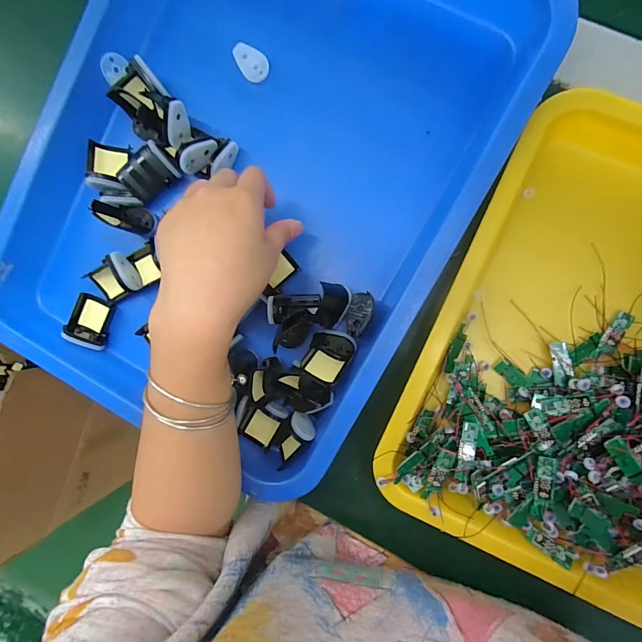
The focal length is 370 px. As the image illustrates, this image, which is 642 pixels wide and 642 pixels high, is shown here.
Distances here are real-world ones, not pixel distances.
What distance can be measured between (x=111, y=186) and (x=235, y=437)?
241mm

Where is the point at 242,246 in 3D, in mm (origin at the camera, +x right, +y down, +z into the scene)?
(-46, -44, 216)

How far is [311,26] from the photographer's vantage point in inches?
12.54

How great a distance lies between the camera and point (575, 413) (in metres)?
0.26

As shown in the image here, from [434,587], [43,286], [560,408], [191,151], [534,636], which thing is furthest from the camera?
[43,286]

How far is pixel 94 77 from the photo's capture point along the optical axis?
12.17 inches

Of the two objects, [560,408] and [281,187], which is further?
[281,187]

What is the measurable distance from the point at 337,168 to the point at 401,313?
0.15 metres

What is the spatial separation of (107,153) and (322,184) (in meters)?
0.19

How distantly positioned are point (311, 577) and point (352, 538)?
0.337 ft

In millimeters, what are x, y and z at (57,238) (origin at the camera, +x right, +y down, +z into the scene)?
(-243, -76, 343)

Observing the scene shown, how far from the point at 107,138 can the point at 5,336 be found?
194 mm

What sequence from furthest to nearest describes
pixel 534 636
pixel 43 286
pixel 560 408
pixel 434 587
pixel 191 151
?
pixel 43 286 → pixel 191 151 → pixel 560 408 → pixel 434 587 → pixel 534 636

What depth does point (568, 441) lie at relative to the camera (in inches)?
10.27

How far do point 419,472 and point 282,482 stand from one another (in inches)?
4.22

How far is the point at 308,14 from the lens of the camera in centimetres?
31.5

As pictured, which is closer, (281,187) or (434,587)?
(434,587)

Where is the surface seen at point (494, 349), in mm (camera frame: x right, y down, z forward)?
(140, 23, 292)

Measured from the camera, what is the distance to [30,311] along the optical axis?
1.115 ft

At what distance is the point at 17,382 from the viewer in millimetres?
552

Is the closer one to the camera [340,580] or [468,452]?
[340,580]

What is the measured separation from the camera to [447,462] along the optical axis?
27.1 centimetres

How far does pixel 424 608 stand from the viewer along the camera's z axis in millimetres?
215
